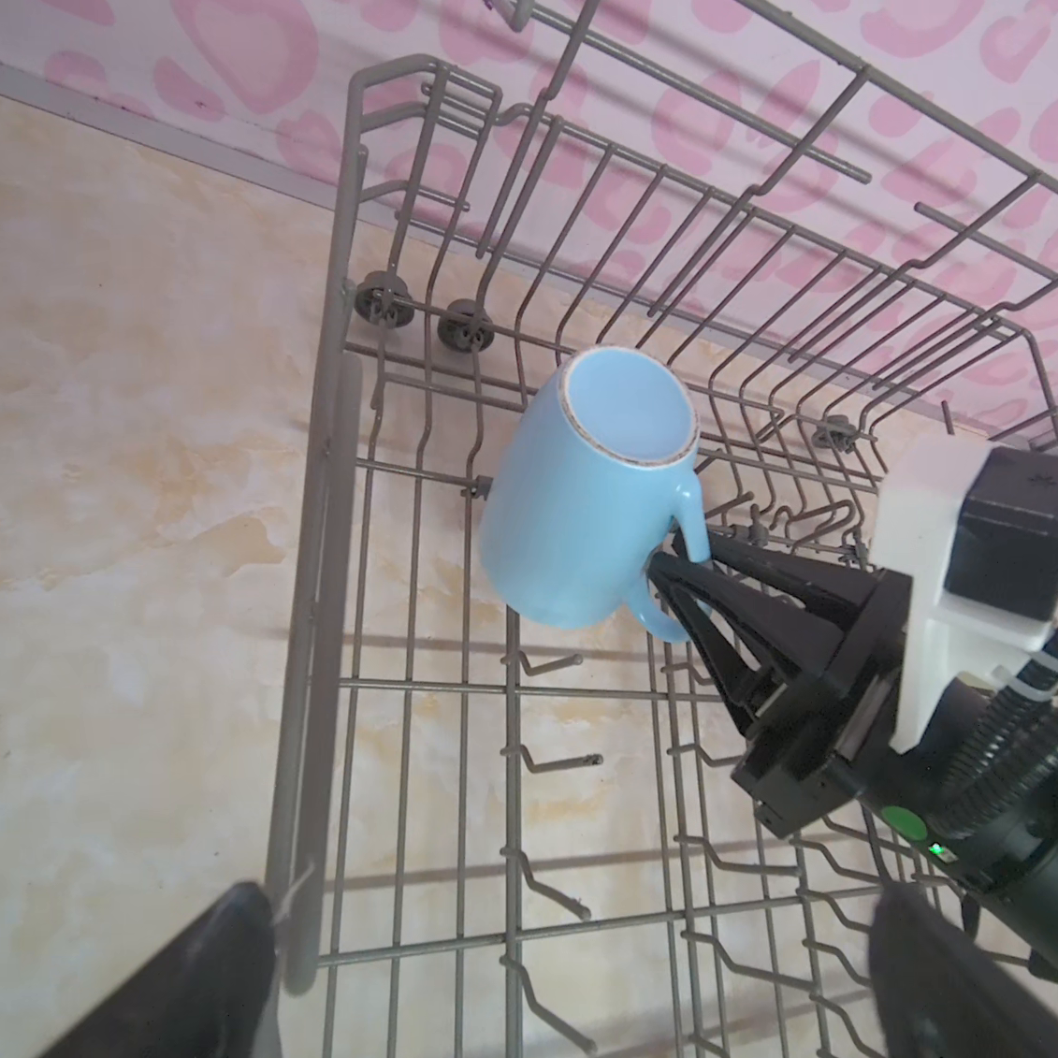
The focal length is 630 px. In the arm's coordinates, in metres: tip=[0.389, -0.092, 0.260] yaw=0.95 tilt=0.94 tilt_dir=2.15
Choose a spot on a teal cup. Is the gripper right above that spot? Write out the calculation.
Teal cup: at (591, 493)
Spot straight below the gripper: (322, 863)
Offset right in the picture ≈ 0.058 m
Offset up in the picture ≈ 0.124 m
Picture right, in the arm's axes = (cos(yaw), sin(yaw)) = (cos(0.95), sin(0.95)) = (0.582, 0.813)
Picture up, in the arm's axes = (-sin(yaw), cos(yaw)) = (-0.813, 0.582)
Move = offset right × picture right + offset up × picture up = 0.058 × (0.582, 0.813) + 0.124 × (-0.813, 0.582) = (-0.067, 0.119) m
New position = tip + move = (0.389, -0.092) + (-0.067, 0.119) = (0.322, 0.027) m
Distance to move = √((-0.067)² + 0.119²) = 0.137 m
Lined up (within 0.02 m)? 0.137 ≥ 0.02, so no
